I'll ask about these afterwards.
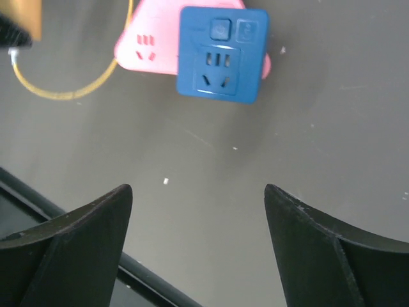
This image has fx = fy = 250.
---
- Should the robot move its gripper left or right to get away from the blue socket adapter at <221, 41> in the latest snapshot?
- Left
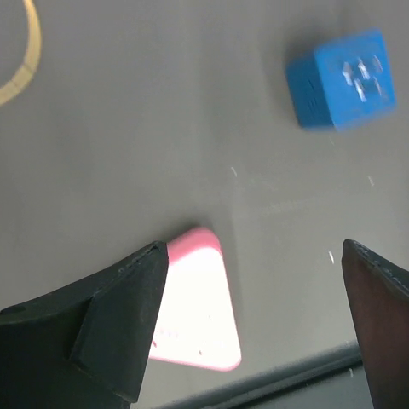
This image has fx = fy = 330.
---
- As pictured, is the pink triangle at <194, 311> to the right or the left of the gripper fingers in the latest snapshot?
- Left
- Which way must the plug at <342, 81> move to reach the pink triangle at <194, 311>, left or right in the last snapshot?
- Left
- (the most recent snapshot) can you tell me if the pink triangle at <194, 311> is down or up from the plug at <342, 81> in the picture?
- Down
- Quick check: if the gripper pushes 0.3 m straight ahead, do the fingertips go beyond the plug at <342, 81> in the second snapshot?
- Yes
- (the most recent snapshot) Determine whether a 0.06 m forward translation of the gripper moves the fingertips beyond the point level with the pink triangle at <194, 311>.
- Yes
